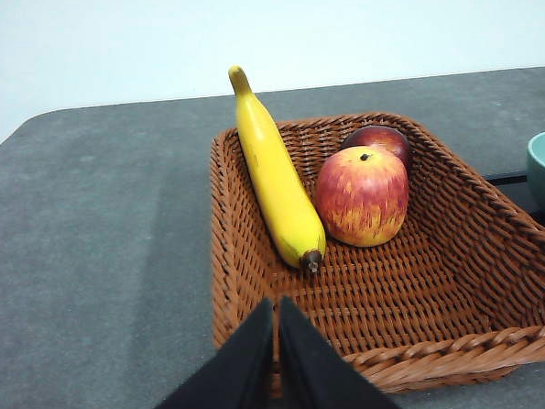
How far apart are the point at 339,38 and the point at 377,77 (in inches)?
3.91

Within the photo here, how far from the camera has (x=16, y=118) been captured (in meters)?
0.668

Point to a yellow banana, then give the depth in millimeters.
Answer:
(277, 177), 330 millimeters

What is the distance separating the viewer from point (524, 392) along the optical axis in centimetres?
22.4

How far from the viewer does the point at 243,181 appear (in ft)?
1.180

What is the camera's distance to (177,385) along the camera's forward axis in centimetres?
23.8

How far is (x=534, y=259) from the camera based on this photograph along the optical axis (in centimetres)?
23.9

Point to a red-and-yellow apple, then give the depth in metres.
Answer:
(363,193), 0.290 metres

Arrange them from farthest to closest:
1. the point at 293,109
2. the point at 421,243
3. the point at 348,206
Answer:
the point at 293,109
the point at 421,243
the point at 348,206

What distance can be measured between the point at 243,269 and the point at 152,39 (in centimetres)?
50.9

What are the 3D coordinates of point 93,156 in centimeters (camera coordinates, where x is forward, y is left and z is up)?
(51.4, 21.8, 5.9)

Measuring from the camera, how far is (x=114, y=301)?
0.981 ft

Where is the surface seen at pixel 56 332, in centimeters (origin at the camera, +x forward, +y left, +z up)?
(27.7, 14.3, -8.5)

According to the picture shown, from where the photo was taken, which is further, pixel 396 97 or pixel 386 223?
pixel 396 97

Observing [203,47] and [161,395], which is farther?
[203,47]

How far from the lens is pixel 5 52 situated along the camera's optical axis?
2.032 feet

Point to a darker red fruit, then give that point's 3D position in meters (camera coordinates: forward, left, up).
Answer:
(379,138), at (0.352, -0.091, 0.056)

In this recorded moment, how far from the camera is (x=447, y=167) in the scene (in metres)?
0.328

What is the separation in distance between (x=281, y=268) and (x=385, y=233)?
81 mm

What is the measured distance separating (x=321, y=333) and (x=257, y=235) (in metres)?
0.094
